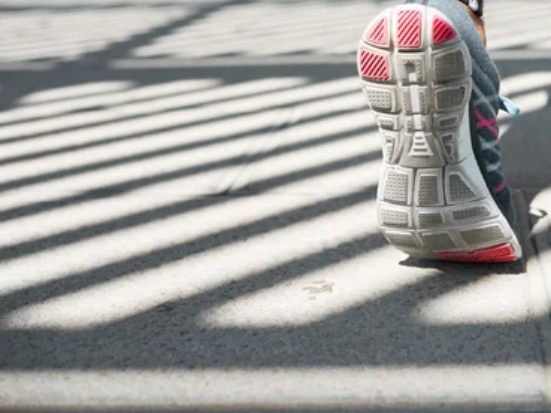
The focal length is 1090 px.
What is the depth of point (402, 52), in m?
0.89
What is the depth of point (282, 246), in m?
1.03
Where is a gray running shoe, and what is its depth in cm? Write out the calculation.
Location: (436, 133)
Endpoints: (412, 5), (466, 261)
Apparent size = √((466 − 412)² + (261 − 5)²) = 262 px
True size ≈ 22.3 cm
Depth = focal length × true size ÷ apparent size = 1090 × 22.3 ÷ 262 = 92.8 cm
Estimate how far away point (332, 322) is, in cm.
89.9
